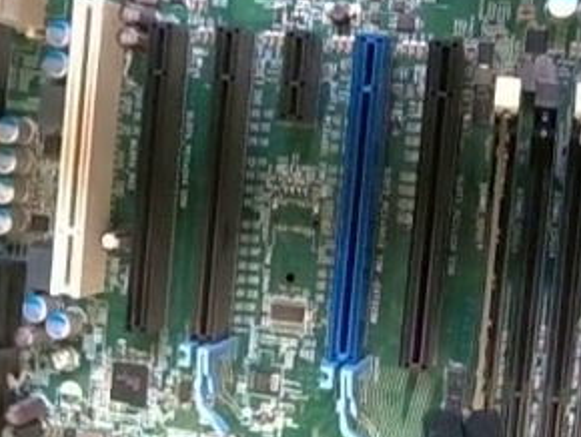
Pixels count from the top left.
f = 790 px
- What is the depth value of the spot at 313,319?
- Around 9.1 inches.
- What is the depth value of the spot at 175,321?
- Around 9.6 inches.
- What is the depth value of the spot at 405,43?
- Around 8.7 inches.
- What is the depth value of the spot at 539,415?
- Around 8.2 inches.
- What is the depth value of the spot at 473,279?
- Around 8.5 inches.
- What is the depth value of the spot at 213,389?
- Around 9.0 inches.
